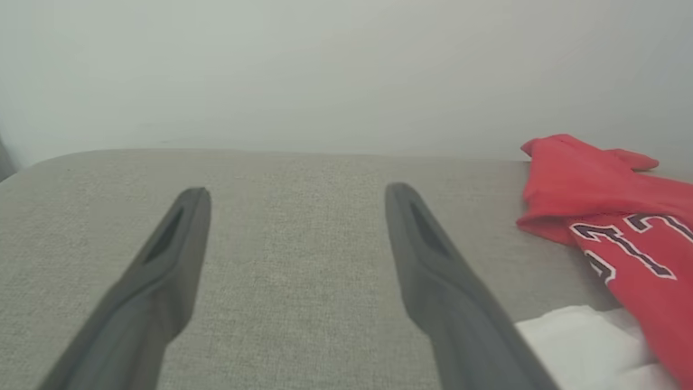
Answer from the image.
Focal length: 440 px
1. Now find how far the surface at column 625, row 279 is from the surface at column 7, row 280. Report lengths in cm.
39.0
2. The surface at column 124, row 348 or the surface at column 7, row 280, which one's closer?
surface at column 124, row 348
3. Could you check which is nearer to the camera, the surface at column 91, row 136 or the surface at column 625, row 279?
surface at column 625, row 279
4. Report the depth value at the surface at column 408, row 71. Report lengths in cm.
59.3
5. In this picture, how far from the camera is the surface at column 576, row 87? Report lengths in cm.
59.2
